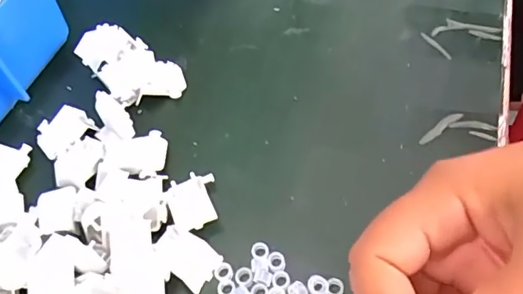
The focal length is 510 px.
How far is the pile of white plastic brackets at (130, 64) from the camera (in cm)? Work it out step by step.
Endpoints: (84, 33), (178, 99)
Physical size ≈ 7.5 cm
Size in the image = sqrt((178 - 84)^2 + (99 - 33)^2) = 115 px
Depth = focal length * physical size / size in the image = 510 * 7.5 / 115 = 33.3 cm
